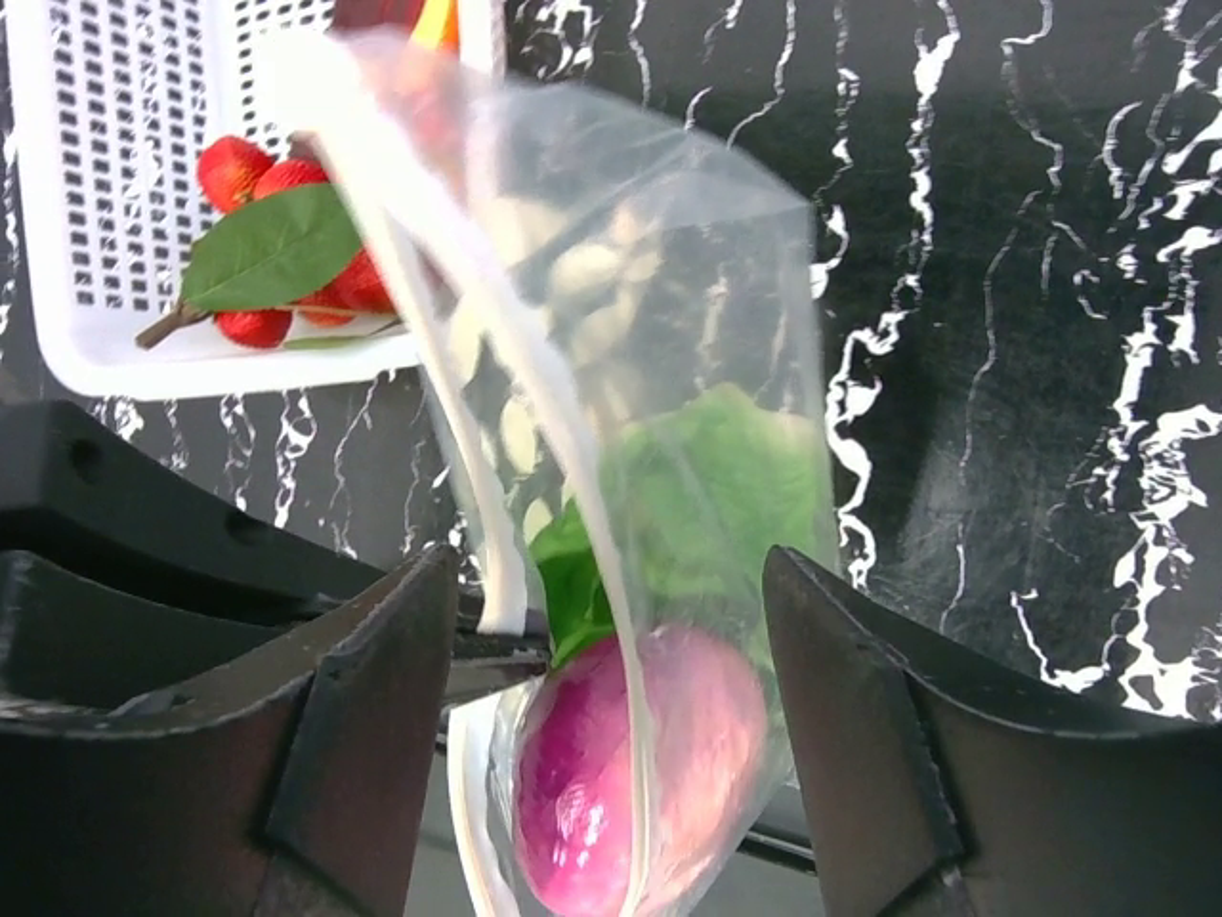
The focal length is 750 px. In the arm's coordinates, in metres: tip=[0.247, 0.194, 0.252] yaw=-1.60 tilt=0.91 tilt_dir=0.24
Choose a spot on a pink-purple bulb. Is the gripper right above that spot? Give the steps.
Pink-purple bulb: pixel (631, 784)
Spot straight below the gripper: (771, 499)
Error right in the picture ≈ -0.005 m
Error up in the picture ≈ -0.057 m
Picture right, in the arm's axes = (cos(yaw), sin(yaw)) = (cos(-1.60), sin(-1.60)) = (-0.029, -1.000)
Picture up, in the arm's axes = (-sin(yaw), cos(yaw)) = (1.000, -0.029)
Move = error right × picture right + error up × picture up = -0.005 × (-0.029, -1.000) + (-0.057) × (1.000, -0.029) = (-0.057, 0.007) m
Goal = tip + move = (0.247, 0.194) + (-0.057, 0.007) = (0.190, 0.201) m
Distance to move = √((-0.057)² + 0.007²) = 0.057 m
Lined up (within 0.02 m)? 0.057 ≥ 0.02, so no
